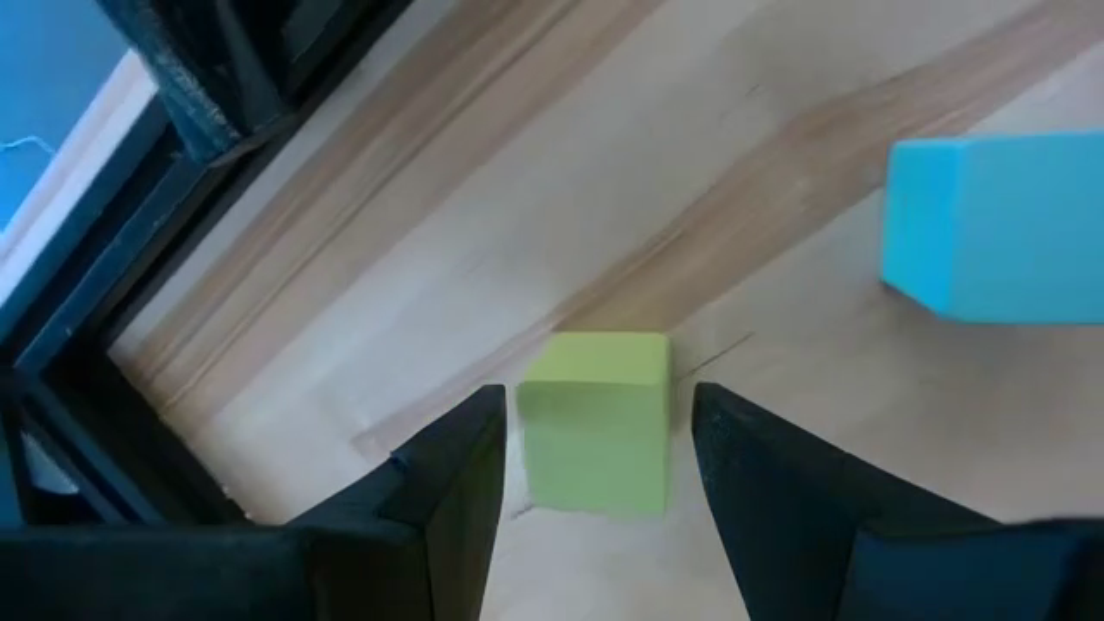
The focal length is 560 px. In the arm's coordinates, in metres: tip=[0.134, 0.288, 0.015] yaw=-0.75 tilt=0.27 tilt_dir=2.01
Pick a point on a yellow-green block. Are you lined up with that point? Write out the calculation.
Yellow-green block: at (595, 423)
Spot straight below the gripper: (607, 413)
Error right in the picture ≈ -0.002 m
Error up in the picture ≈ -0.002 m
Picture right, in the arm's axes = (cos(yaw), sin(yaw)) = (cos(-0.75), sin(-0.75)) = (0.732, -0.682)
Picture up, in the arm's axes = (-sin(yaw), cos(yaw)) = (0.682, 0.732)
Move = error right × picture right + error up × picture up = -0.002 × (0.732, -0.682) + (-0.002) × (0.682, 0.732) = (-0.003, 0.000) m
New position = tip + move = (0.134, 0.288) + (-0.003, 0.000) = (0.131, 0.288) m
Length of the move = √((-0.003)² + 0.000²) = 0.003 m
Lined up (within 0.02 m)? 0.003 < 0.02, so yes
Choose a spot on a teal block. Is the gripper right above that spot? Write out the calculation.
Teal block: at (992, 226)
Spot straight below the gripper: (607, 413)
Error right in the picture ≈ 0.059 m
Error up in the picture ≈ 0.038 m
Picture right, in the arm's axes = (cos(yaw), sin(yaw)) = (cos(-0.75), sin(-0.75)) = (0.732, -0.682)
Picture up, in the arm's axes = (-sin(yaw), cos(yaw)) = (0.682, 0.732)
Move = error right × picture right + error up × picture up = 0.059 × (0.732, -0.682) + 0.038 × (0.682, 0.732) = (0.069, -0.012) m
New position = tip + move = (0.134, 0.288) + (0.069, -0.012) = (0.203, 0.276) m
Length of the move = √(0.069² + (-0.012)²) = 0.070 m
Lined up (within 0.02 m)? 0.070 ≥ 0.02, so no
